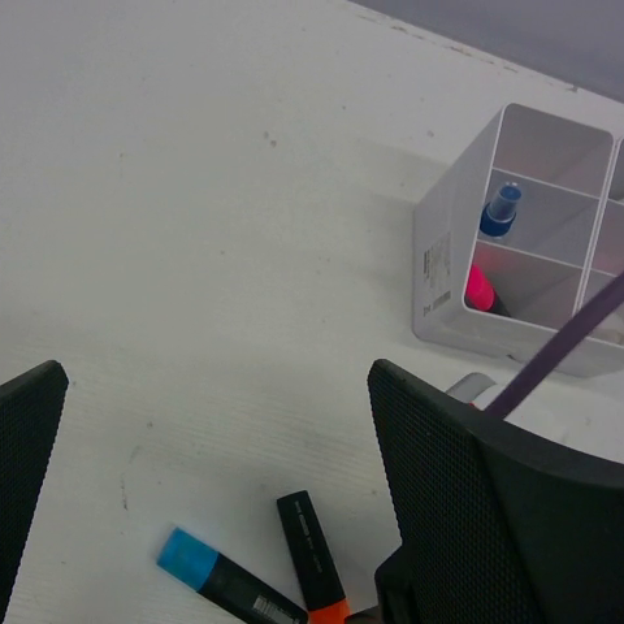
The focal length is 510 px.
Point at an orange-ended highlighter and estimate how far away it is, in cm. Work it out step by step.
Position in the image: (321, 585)
Opposite edges: (294, 565), (329, 555)
Apparent span = √((329 − 294)² + (565 − 555)²) = 36 px
Real span ≈ 2.5 cm
Distance = focal length × real span ÷ apparent span = 510 × 2.5 ÷ 36 = 35.4 cm
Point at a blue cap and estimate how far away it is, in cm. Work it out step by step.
Position in the image: (187, 559)
Opposite edges: (165, 545), (209, 573)
Apparent span = √((209 − 165)² + (573 − 545)²) = 52 px
Real span ≈ 3.3 cm
Distance = focal length × real span ÷ apparent span = 510 × 3.3 ÷ 52 = 32.4 cm
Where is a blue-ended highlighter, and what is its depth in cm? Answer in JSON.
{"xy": [220, 579], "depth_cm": 32.0}
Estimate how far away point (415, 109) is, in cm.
54.2
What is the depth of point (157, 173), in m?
0.442
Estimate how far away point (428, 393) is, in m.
0.115
